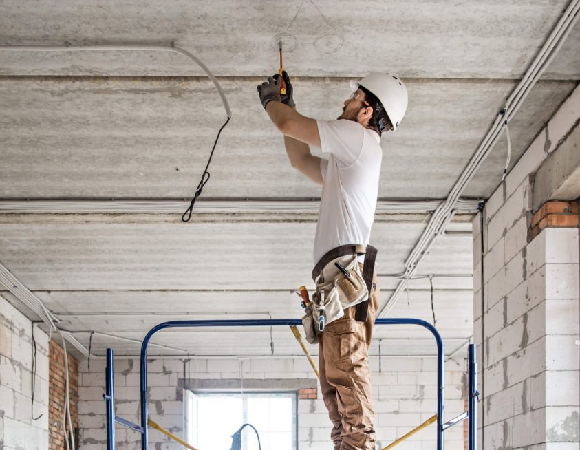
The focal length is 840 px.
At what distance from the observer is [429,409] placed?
12.1m

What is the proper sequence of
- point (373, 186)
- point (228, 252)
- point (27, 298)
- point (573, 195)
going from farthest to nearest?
point (27, 298) → point (228, 252) → point (573, 195) → point (373, 186)

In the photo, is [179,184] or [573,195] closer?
[573,195]

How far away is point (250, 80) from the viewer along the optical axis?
4.30 meters

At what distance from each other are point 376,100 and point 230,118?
4.32 ft

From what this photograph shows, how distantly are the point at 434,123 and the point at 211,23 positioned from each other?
1605mm

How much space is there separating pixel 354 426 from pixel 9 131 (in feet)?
9.05

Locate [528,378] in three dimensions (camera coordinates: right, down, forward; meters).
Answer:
(1.35, 0.87, 4.76)

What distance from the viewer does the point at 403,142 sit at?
16.6 ft

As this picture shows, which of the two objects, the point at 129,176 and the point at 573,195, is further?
the point at 129,176

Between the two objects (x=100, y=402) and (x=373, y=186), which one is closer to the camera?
(x=373, y=186)

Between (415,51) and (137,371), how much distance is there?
8.91 meters

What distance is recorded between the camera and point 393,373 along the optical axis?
1218 centimetres

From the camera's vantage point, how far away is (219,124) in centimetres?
483

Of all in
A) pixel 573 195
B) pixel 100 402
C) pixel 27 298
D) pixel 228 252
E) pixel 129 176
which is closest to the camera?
pixel 573 195

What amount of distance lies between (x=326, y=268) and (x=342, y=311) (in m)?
0.18

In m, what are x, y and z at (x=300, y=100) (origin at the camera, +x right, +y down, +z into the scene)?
(0.06, -0.67, 4.50)

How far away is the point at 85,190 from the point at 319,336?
2.85 meters

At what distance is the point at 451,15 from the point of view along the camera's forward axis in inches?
146

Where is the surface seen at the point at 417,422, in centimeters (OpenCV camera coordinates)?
(184, 283, 1205)

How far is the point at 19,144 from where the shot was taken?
16.5 ft

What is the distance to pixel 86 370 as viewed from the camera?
12039 millimetres

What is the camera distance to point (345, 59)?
4065 mm
